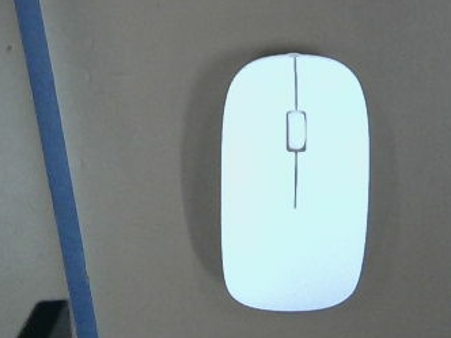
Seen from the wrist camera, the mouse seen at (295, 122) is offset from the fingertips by 2 cm right.
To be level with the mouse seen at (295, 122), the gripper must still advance 8 cm.
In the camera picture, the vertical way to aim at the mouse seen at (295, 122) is up.
